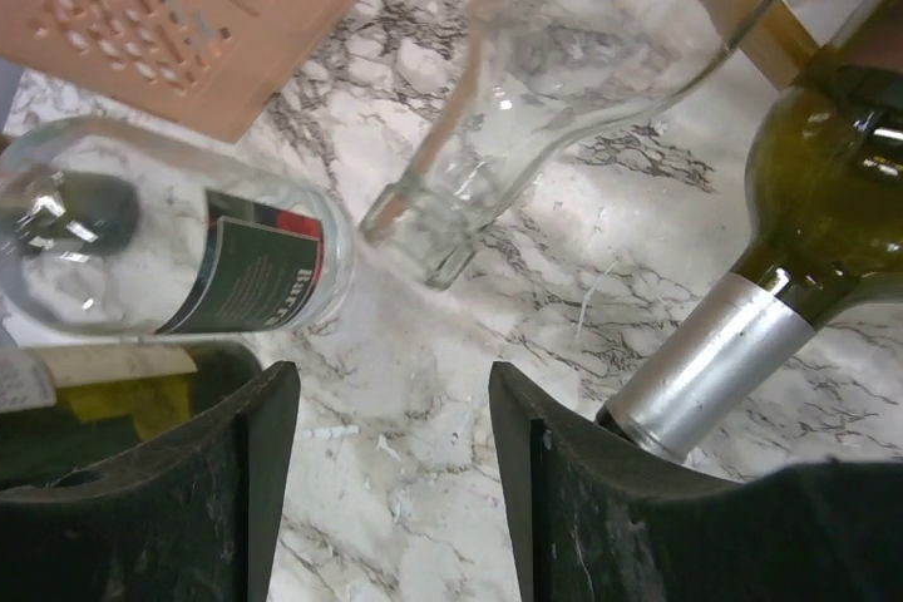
The gripper must shift which way to line up with the brown label at column 898, row 43, left or right?
Right.
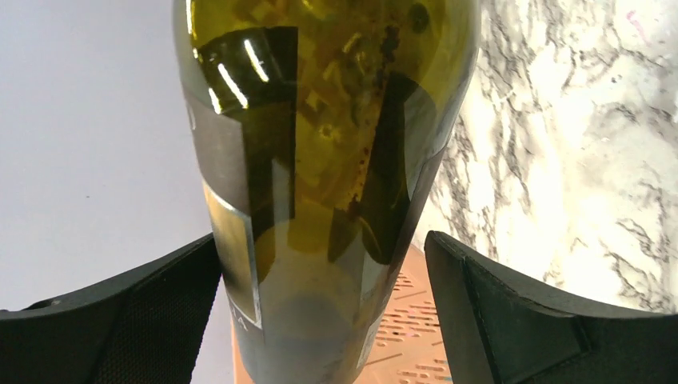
The gripper must shift which way to line up with the pink perforated organizer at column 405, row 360, left or right?
Right.
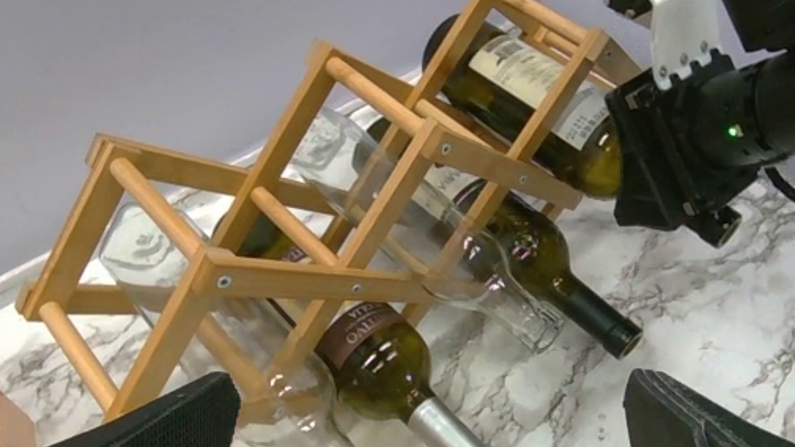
The gripper must shift which way to line up with the wine rack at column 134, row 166, left or right?
Left.
